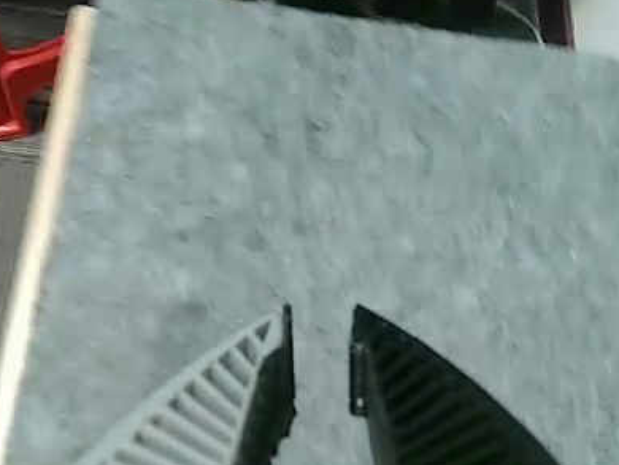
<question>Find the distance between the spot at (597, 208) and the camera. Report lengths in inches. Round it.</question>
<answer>10 inches</answer>
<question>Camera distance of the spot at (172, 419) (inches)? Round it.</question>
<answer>4 inches</answer>
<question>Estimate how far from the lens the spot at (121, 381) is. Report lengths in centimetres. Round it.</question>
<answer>21 centimetres</answer>
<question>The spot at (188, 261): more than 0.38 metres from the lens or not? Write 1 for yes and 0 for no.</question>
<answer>0</answer>
